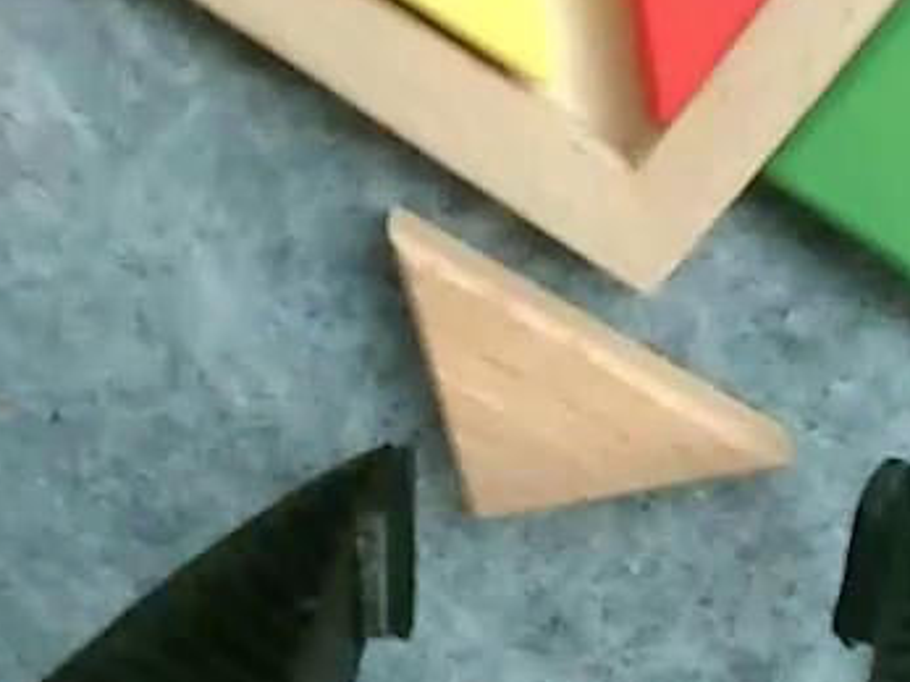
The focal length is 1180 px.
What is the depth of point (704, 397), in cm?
12.3
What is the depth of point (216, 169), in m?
0.121
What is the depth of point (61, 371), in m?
0.129
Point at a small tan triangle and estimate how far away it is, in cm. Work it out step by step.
Pixel: (562, 410)
Edge pixels: (491, 513), (599, 324)
Apparent size = sqrt((599 - 491)^2 + (513 - 324)^2) = 218 px
Physical size: about 2.4 cm
Depth = focal length * physical size / apparent size = 1180 * 2.4 / 218 = 13.0 cm
